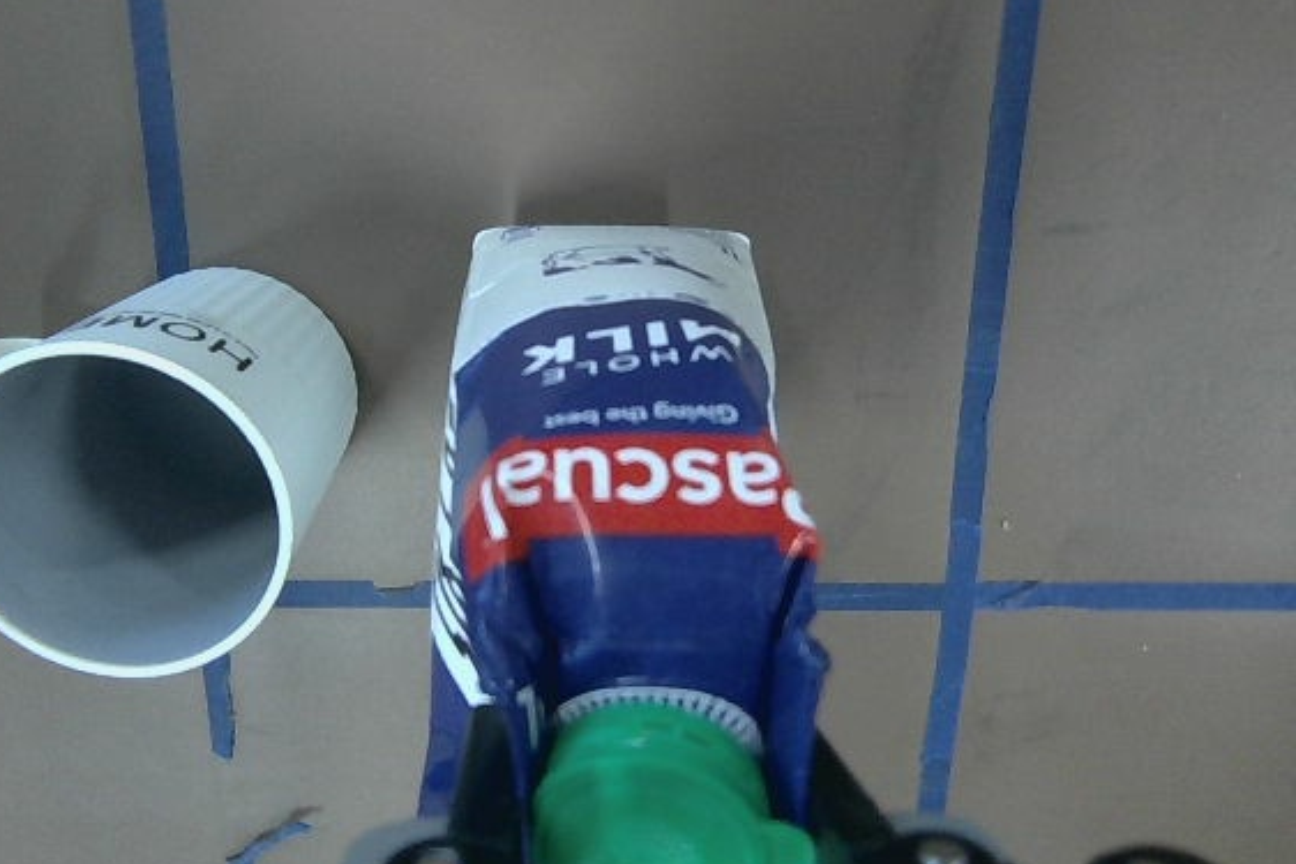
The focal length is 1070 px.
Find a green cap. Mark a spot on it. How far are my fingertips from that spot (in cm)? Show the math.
Where the fingertips would meet: pixel (644, 773), depth: about 16.0 cm
Green cap: pixel (651, 842), depth: about 12.5 cm
Forward = object depth - fingertip depth = 12.5 - 16.0 = -3.5 cm
Right of the fingertips: about -0.1 cm
Down from the fingertips: about -0.5 cm
Total distance = sqrt(forward^2 + right^2 + down^2) = sqrt((-3.5)^2 + (-0.1)^2 + (-0.5)^2) = 3.5 cm
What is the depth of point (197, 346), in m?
0.245
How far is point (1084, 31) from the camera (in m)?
0.293
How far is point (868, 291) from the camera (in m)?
0.316
